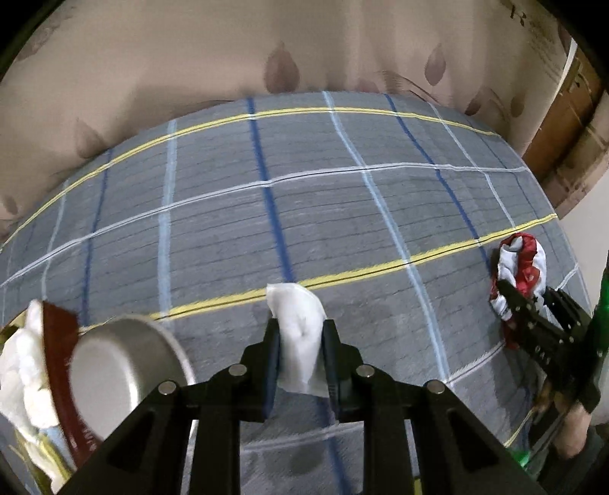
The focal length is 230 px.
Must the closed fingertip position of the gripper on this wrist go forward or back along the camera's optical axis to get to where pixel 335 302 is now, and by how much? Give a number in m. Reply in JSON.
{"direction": "forward", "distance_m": 0.041}

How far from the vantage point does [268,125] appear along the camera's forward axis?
243mm

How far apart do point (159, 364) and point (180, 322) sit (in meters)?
0.04

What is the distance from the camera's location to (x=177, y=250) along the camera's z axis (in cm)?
18.3

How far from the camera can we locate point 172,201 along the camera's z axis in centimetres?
20.3

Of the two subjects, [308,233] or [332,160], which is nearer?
[308,233]

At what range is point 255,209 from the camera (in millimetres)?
202

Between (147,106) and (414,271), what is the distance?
358 millimetres

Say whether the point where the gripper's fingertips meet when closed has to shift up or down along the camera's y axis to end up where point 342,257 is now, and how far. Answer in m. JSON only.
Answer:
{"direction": "up", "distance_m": 0.039}

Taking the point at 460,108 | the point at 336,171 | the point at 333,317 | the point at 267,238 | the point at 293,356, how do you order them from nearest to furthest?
the point at 293,356
the point at 333,317
the point at 267,238
the point at 336,171
the point at 460,108

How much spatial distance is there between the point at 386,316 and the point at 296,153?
184 millimetres

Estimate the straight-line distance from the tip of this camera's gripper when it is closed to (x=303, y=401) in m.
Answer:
0.06

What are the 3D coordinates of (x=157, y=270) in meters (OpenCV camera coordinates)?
(-0.124, 0.007, 0.175)

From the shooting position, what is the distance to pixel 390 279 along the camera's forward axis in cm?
18.1

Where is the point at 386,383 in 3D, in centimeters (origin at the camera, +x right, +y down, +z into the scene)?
(2.8, 3.9, 6.4)

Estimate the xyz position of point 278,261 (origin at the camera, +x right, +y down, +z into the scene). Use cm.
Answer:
(-1.7, -0.1, 18.3)

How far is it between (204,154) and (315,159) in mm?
123

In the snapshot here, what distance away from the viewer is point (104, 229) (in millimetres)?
188

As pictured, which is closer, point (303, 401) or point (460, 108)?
point (303, 401)

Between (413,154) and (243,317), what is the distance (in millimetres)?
265

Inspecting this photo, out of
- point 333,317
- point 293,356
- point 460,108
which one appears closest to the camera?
point 293,356

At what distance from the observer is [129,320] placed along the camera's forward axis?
0.504 feet

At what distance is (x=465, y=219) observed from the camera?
0.21m

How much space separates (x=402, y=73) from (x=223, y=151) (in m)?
0.31

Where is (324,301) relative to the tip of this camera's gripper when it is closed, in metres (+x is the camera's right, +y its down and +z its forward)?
(0.018, -0.005, 0.041)

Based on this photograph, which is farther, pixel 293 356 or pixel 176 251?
pixel 176 251

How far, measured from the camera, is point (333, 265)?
0.603 feet
